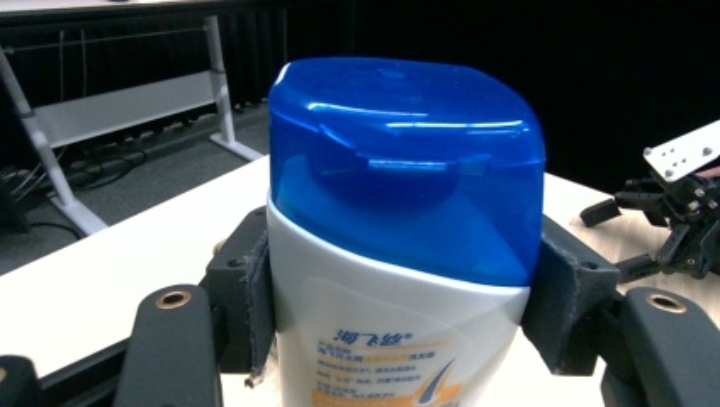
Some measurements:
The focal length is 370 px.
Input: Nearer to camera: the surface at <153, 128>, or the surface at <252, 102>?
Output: the surface at <153, 128>
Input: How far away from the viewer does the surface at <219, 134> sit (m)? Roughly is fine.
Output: about 1.9 m
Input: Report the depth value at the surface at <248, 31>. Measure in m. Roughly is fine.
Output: about 2.1 m
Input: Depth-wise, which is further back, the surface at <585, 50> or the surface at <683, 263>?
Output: the surface at <585, 50>
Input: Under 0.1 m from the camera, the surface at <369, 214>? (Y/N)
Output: Y
